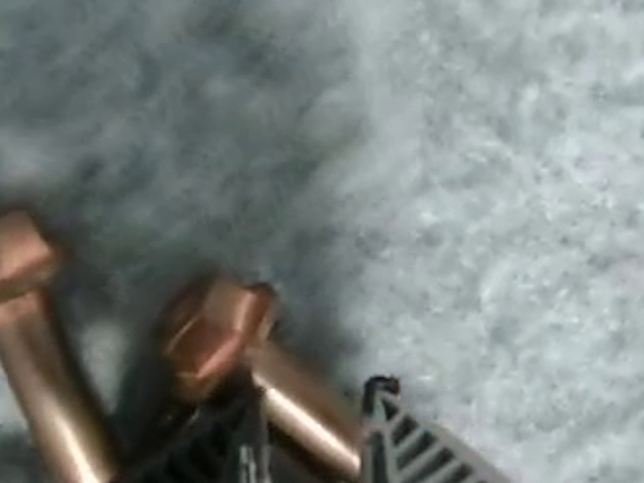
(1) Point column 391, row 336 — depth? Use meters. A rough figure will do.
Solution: Approx. 0.14 m
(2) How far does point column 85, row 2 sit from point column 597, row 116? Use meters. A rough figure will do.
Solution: Approx. 0.08 m
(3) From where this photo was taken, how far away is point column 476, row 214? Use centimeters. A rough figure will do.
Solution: Approx. 14 cm
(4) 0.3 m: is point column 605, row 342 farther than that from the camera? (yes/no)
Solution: No
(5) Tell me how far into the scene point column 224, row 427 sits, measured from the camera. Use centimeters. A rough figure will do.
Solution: Approx. 12 cm
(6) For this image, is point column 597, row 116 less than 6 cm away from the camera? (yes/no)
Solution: No
